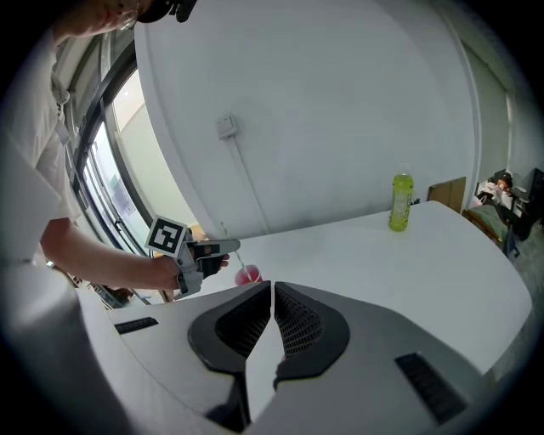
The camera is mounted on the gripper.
how far away is the spot at pixel <344, 278> from the camera in this shot
(in m) No need to be exact.
Answer:
About 0.30 m.
What is the depth value of the spot at pixel <252, 132> in m? No need to be exact.
Answer:
About 0.46 m.
I need to know which is nearer the camera, the spot at pixel <172, 203> or the spot at pixel <272, 179>.
Answer:
The spot at pixel <272, 179>.
In terms of depth, which comes first from the camera: the spot at pixel <222, 116> or the spot at pixel <200, 191>?
Answer:
The spot at pixel <222, 116>.
How far into the scene is the spot at pixel <308, 164>, counting from the camera in m? No need to be exact.
Answer:
About 0.52 m.
